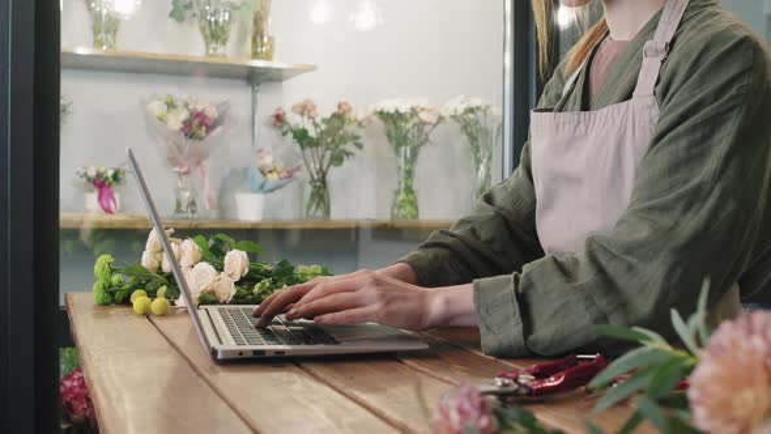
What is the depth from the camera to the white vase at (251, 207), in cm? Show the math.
Opposite edges: (235, 206), (265, 206)
Actual size across the line of sight ≈ 9.9 cm
Apparent size = 265 - 235 = 30 px
Focal length ≈ 910 px
Distance = focal length · actual size / apparent size = 910 · 9.9 / 30 = 300.3 cm
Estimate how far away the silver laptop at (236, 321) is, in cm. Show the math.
Opposite edges: (126, 151), (428, 348)
Actual size across the line of sight ≈ 44.9 cm
Apparent size = √((428 - 126)² + (348 - 151)²) = 361 px
Distance = focal length · actual size / apparent size = 910 · 44.9 / 361 = 113.2 cm
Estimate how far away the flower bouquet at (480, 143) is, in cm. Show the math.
Opposite edges: (454, 98), (490, 186)
Actual size across the line of sight ≈ 34.4 cm
Apparent size = √((490 - 454)² + (186 - 98)²) = 95 px
Distance = focal length · actual size / apparent size = 910 · 34.4 / 95 = 329.5 cm
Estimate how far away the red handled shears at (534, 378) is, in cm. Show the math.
Opposite edges: (481, 391), (607, 363)
Actual size across the line of sight ≈ 12.1 cm
Apparent size = √((607 - 481)² + (391 - 363)²) = 129 px
Distance = focal length · actual size / apparent size = 910 · 12.1 / 129 = 85.4 cm
